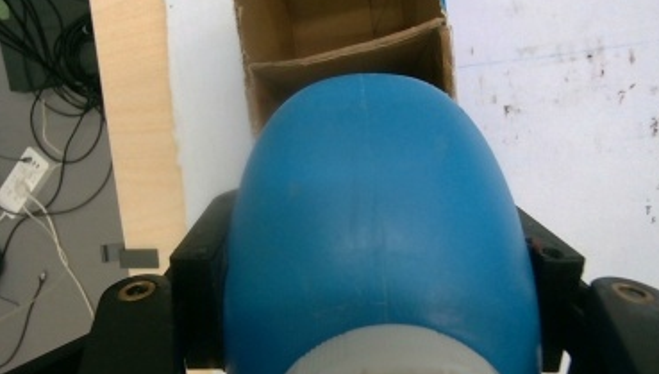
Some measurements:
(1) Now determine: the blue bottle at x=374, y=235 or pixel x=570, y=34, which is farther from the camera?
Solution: pixel x=570, y=34
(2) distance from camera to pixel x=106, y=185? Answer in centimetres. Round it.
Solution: 105
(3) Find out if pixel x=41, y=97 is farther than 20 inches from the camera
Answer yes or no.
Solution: Yes.
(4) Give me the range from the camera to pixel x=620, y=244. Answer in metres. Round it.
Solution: 0.34
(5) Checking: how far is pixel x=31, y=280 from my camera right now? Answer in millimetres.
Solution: 1103
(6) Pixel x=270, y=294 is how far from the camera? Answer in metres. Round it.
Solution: 0.07
